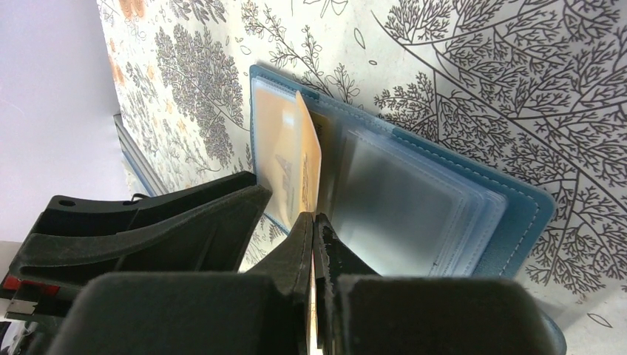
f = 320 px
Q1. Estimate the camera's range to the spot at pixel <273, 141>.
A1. Around 182 mm.

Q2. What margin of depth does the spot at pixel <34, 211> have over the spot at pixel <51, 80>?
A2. Around 108 mm.

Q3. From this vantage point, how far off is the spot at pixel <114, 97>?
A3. Around 533 mm.

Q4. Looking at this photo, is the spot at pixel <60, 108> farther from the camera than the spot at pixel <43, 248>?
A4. Yes.

